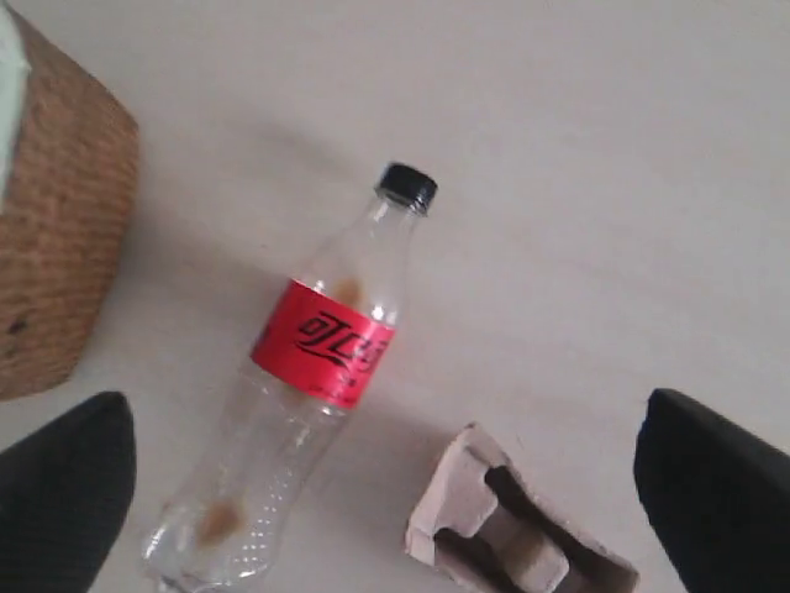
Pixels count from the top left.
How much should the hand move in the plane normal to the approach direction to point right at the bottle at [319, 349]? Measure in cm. 3.3 cm left / 6.5 cm down
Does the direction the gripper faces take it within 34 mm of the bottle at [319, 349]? no
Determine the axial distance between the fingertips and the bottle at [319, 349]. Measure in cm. around 16.0 cm
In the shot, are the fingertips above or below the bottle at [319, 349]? below
